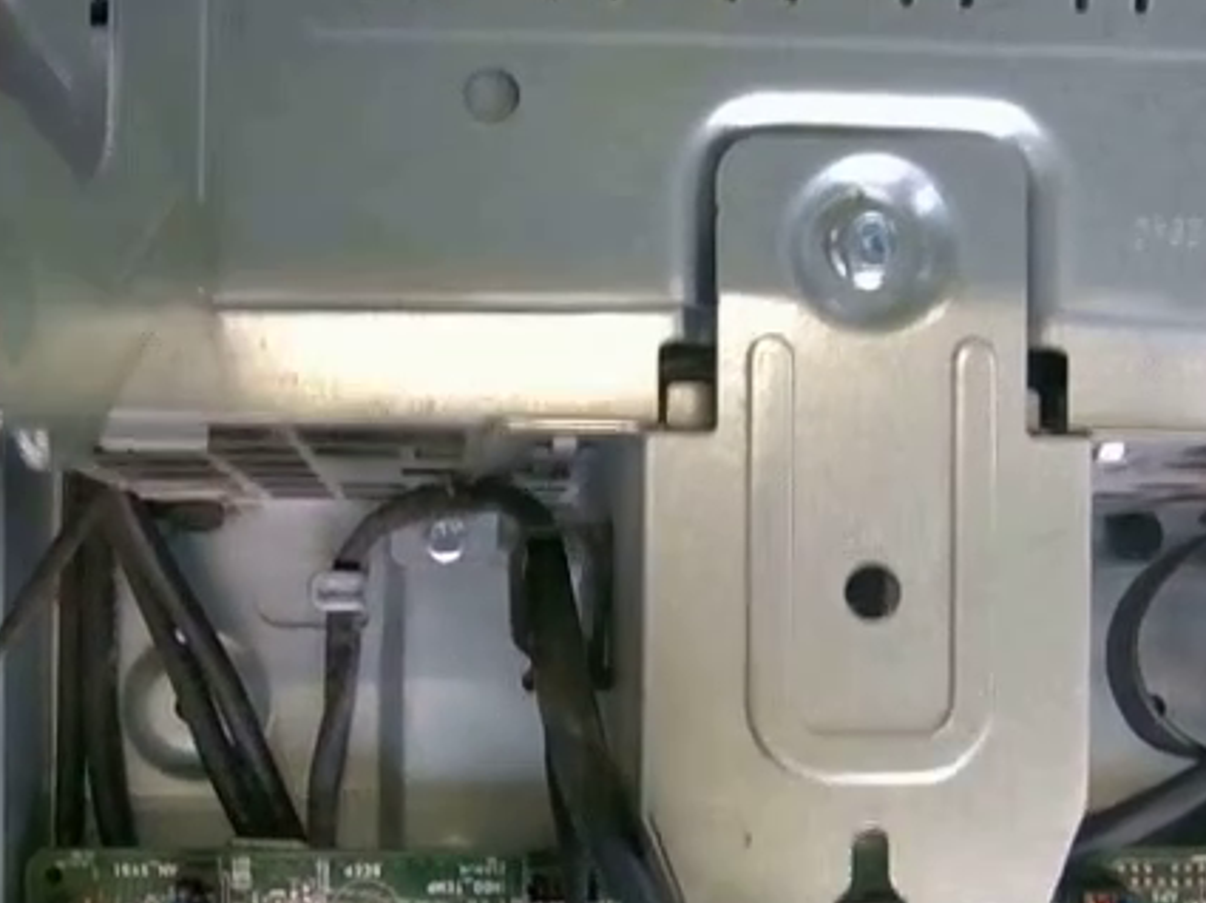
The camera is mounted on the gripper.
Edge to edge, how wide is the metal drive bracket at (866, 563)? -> 4.8 centimetres.
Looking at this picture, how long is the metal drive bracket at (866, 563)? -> 7.4 centimetres.
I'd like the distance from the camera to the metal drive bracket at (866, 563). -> 11.8 centimetres.
